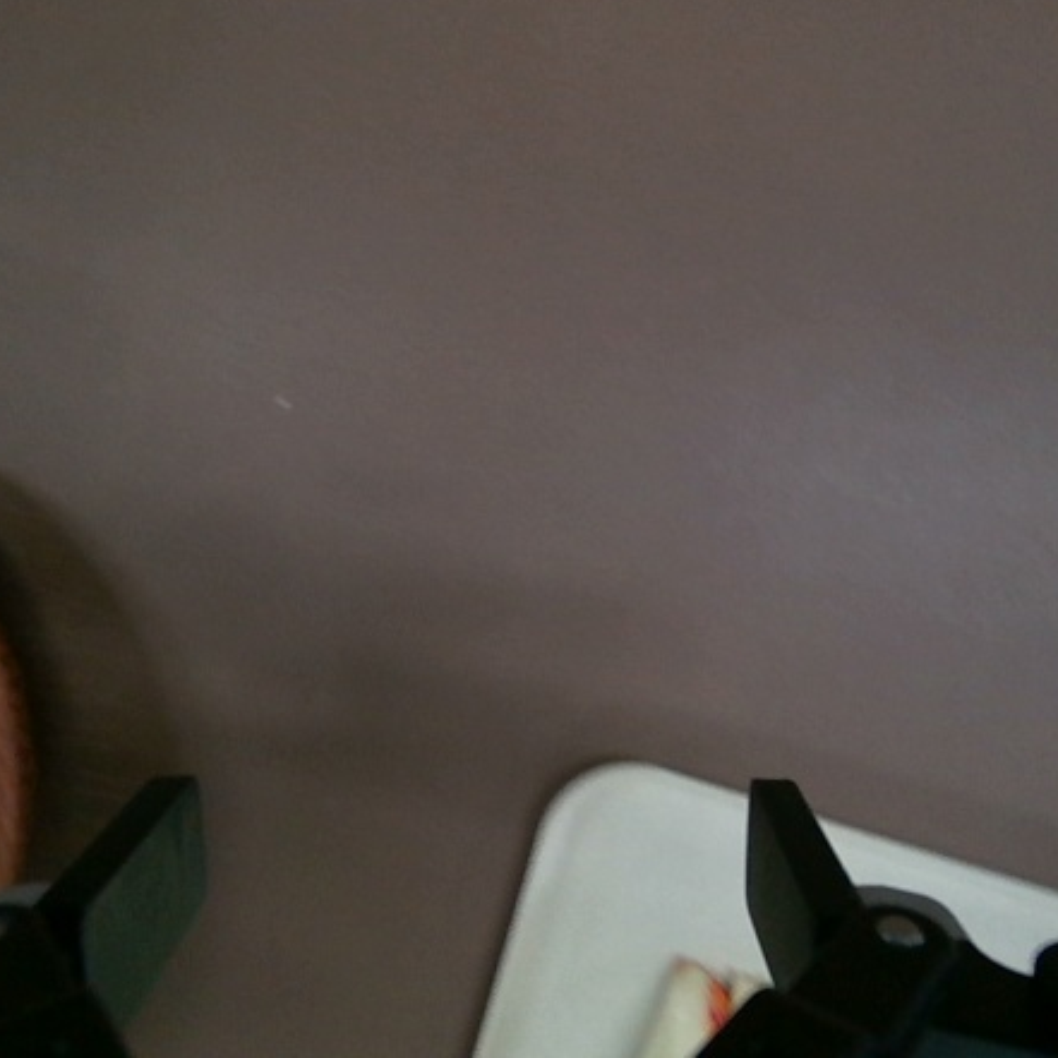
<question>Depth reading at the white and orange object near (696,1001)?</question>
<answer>about 32.4cm</answer>
